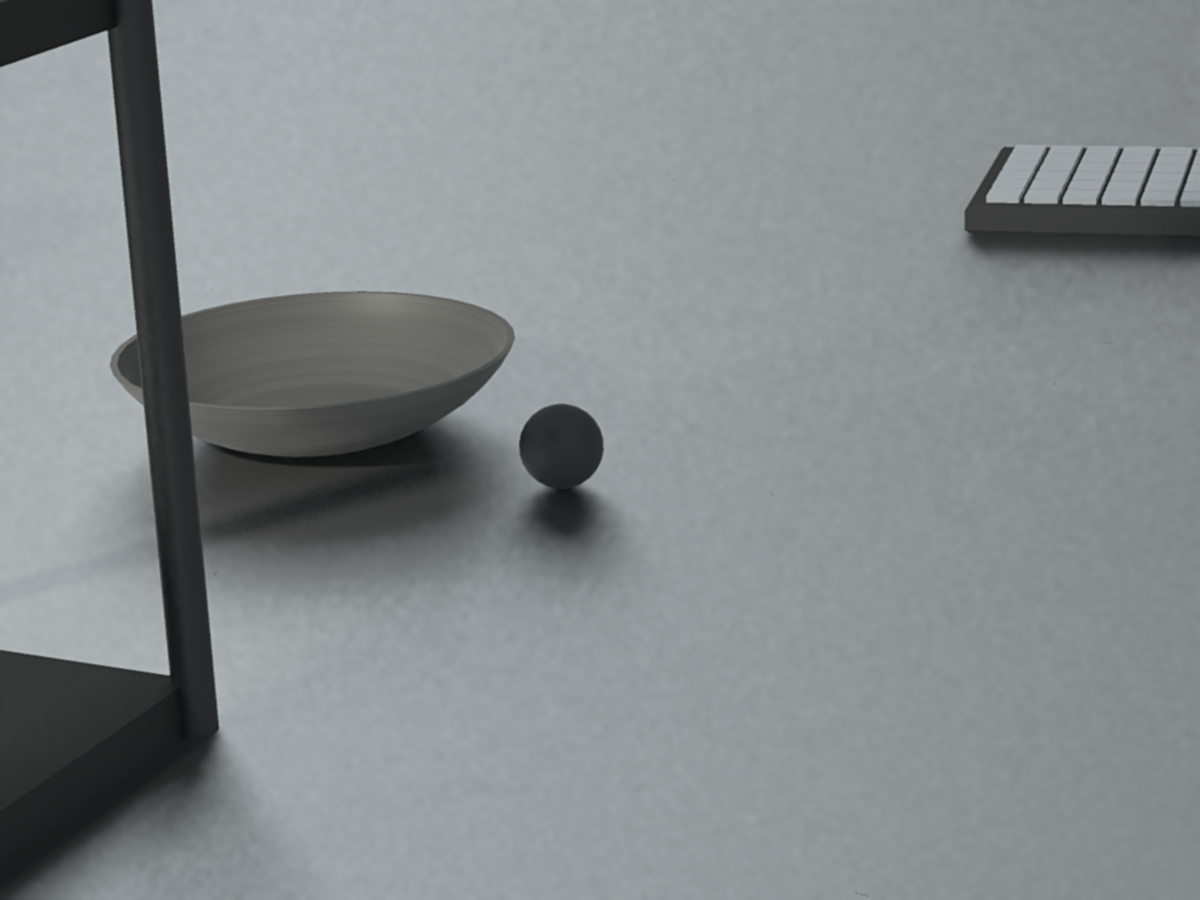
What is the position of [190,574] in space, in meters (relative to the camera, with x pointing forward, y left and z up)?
(0.984, 0.129, -0.039)

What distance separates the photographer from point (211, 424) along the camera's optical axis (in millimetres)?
1230

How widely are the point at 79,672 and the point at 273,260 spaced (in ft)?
1.88

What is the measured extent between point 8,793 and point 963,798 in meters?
0.28

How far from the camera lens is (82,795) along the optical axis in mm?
952

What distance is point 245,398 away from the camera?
1.33 m

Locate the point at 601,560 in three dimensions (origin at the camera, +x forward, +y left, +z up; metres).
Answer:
(1.137, -0.001, -0.040)

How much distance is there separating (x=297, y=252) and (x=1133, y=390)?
47.0 cm

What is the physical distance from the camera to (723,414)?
129.3cm

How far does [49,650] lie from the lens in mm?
1079

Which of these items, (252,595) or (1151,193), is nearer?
(252,595)

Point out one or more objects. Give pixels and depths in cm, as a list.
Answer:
- ball [561, 446]: 119.5 cm

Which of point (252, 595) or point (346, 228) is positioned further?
point (346, 228)

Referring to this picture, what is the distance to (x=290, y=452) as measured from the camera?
1.25 m

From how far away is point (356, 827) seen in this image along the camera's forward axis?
3.061ft

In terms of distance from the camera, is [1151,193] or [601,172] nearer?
[1151,193]

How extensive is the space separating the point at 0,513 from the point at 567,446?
0.22 metres

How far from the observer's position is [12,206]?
169.2 cm
